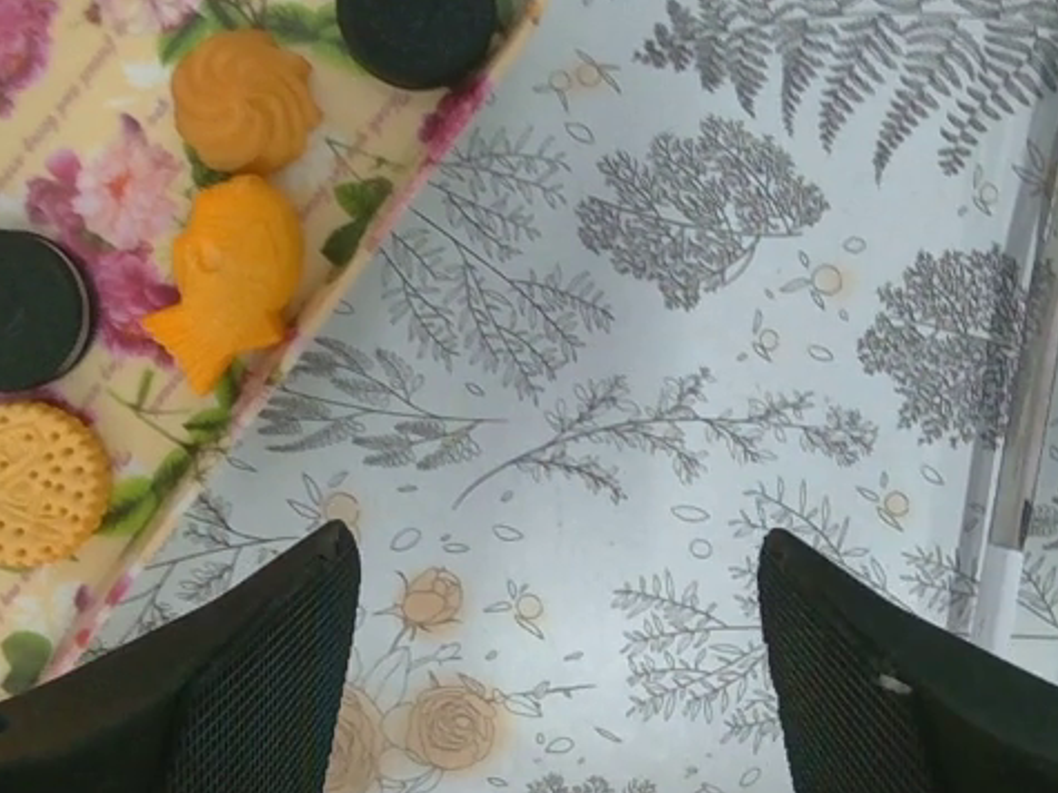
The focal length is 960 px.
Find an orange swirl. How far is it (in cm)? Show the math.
Location: (239, 83)
Edges: (236, 29), (256, 172)
Apparent span = √((256 - 236)² + (172 - 29)²) = 144 px
Actual span ≈ 4.1 cm
Depth = focal length × actual span / apparent span = 960 × 4.1 / 144 = 27.3 cm
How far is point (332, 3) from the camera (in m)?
0.285
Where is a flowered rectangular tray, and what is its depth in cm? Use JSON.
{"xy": [23, 79], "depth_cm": 27.9}
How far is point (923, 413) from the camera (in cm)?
29.6
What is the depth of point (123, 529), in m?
0.285
